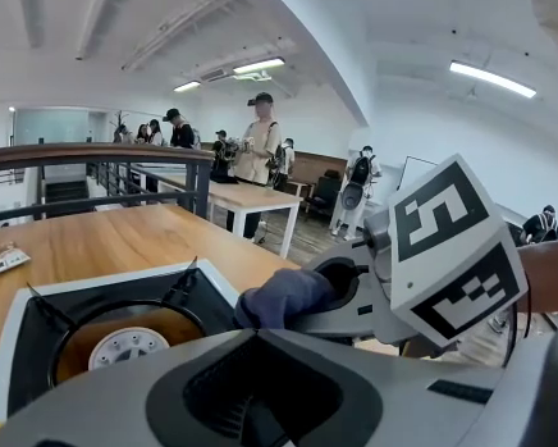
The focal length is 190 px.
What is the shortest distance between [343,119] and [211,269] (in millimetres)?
4429

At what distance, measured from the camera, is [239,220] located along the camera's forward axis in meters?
1.135

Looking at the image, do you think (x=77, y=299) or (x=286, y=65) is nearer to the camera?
(x=77, y=299)

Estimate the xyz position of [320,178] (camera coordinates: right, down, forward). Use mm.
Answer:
(913, -978, 4211)

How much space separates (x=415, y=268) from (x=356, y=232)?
4067mm

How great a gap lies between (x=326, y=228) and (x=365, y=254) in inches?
153.07

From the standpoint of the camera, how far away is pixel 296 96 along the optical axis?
4.180 meters

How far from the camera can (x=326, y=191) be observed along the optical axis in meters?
4.172

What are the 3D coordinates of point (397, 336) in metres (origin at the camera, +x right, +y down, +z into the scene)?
(0.070, 0.063, 0.095)

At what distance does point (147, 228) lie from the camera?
48.2cm

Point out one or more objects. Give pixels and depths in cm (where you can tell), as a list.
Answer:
- cloth (282,293): 14.6 cm
- small flat packet (7,258)

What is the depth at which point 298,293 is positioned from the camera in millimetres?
151

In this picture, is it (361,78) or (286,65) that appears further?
(286,65)

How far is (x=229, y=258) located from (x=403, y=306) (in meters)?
0.410

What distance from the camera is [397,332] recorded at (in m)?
0.097

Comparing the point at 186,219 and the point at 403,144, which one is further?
the point at 403,144

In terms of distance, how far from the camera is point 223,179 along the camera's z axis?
165.9 centimetres

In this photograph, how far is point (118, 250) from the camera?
1.133 feet
